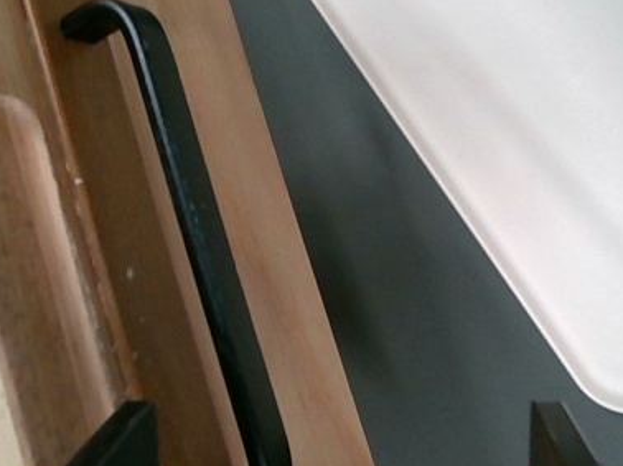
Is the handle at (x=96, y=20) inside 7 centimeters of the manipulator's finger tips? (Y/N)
N
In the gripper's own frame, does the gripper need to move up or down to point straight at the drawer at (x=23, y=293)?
up
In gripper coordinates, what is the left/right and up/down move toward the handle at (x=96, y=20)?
left 7.7 centimeters and up 10.1 centimeters
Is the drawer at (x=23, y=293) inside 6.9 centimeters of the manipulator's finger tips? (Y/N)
N
